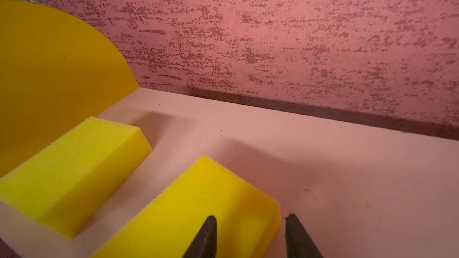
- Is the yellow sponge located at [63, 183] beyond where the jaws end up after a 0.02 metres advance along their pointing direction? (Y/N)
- Y
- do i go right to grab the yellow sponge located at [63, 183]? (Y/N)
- N
